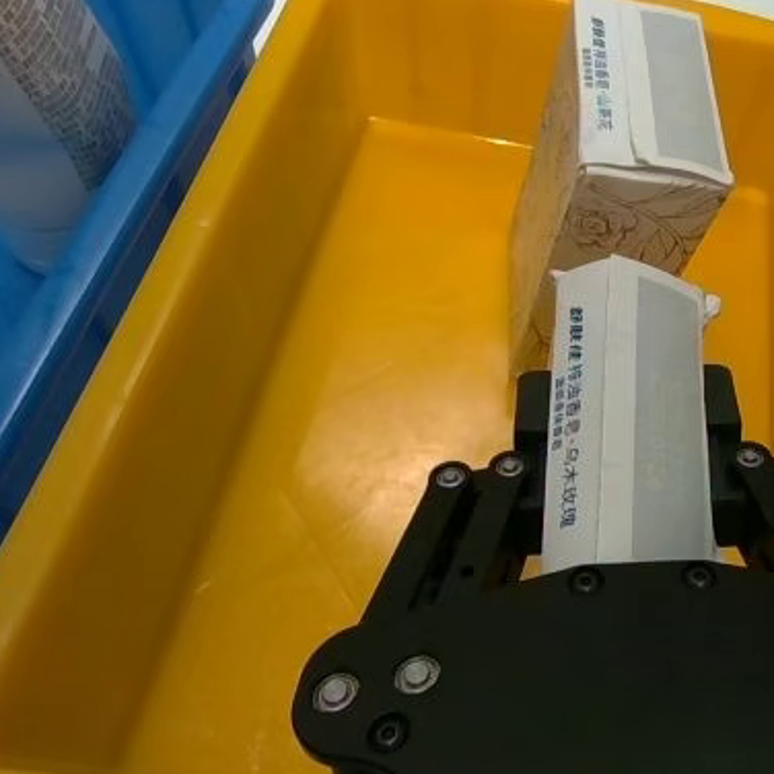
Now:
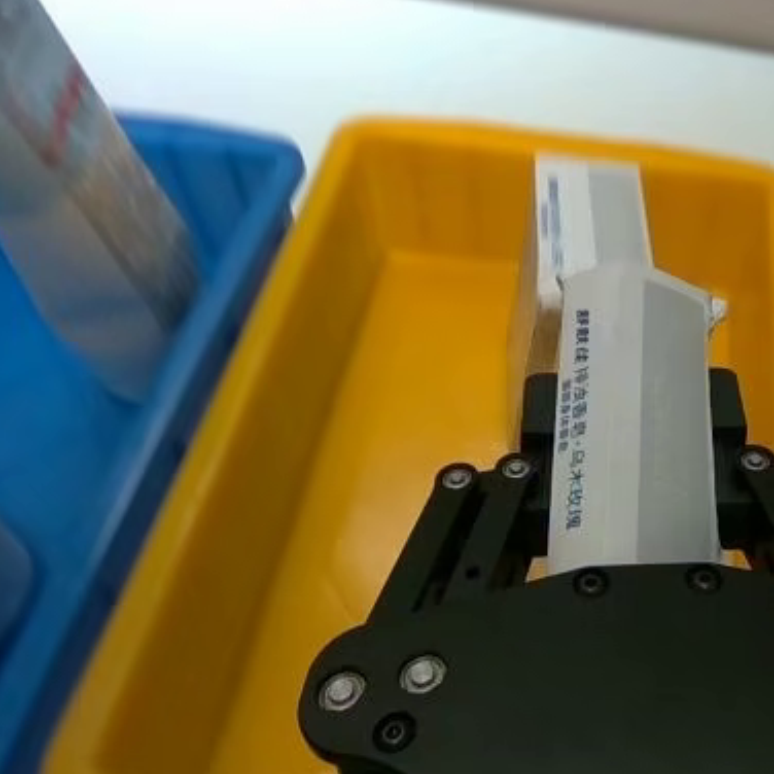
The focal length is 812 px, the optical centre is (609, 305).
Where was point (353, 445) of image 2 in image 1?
[323, 340]
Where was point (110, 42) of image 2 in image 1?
out of view
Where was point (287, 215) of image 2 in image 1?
[247, 49]
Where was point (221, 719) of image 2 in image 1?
[154, 661]
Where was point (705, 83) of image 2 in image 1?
out of view
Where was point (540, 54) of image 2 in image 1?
out of view
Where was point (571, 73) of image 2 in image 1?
out of view
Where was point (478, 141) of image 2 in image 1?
out of view
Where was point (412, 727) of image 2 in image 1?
on the gripper
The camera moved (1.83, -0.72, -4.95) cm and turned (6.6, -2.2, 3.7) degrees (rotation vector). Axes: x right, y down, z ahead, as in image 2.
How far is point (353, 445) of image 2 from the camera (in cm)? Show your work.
In image 1: (323, 340)
Lens distortion: small
Without the rotation = (323, 340) rotated by (-6.6, 2.2, -3.7) degrees = (360, 451)
Shift in x = 360 - 353 = 7 px, too small to triangulate
Estimated depth ≈ 30.0 cm
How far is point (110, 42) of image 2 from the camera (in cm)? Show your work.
In image 1: out of view, so can't triangulate
Estimated depth ≈ 44.1 cm
